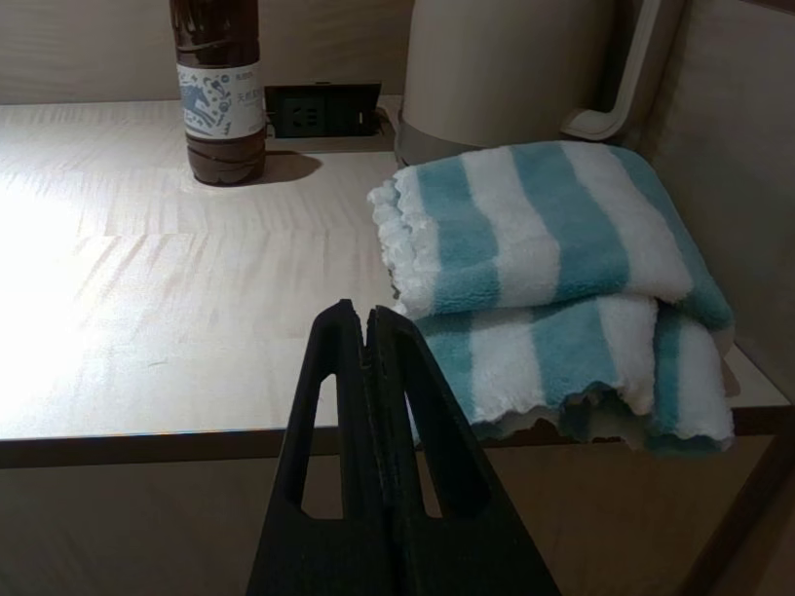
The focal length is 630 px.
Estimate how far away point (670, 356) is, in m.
0.28
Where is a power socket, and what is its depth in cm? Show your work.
Location: (321, 110)
Endpoints: (323, 83), (324, 137)
Span in the image = sqrt((324 - 323)^2 + (137 - 83)^2) = 54 px
True span ≈ 5.2 cm
Distance = focal length * true span / span in the image = 630 * 5.2 / 54 = 60.7 cm
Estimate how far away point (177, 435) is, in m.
0.29
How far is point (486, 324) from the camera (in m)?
0.30
